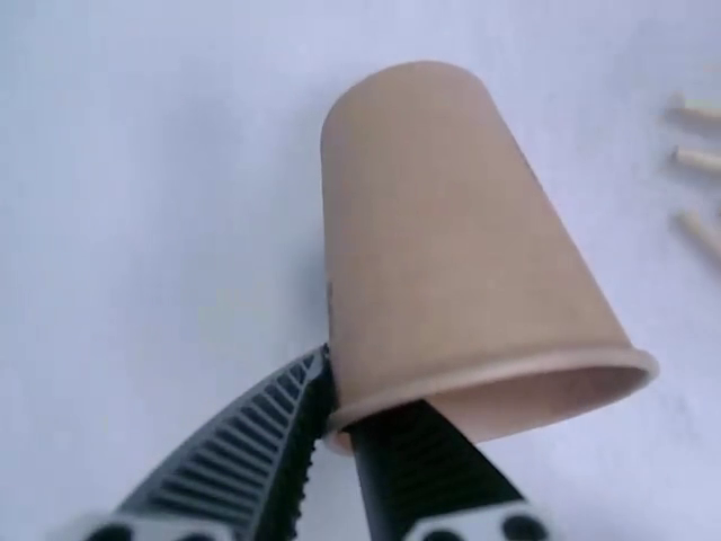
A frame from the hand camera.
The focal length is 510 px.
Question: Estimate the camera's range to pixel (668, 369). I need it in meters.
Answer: 0.176

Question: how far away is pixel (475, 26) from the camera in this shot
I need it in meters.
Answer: 0.192

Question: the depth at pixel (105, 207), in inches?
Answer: 10.8

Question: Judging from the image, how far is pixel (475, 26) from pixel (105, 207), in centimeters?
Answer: 20.7

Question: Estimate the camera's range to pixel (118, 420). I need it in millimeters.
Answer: 282

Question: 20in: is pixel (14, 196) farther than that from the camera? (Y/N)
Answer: N

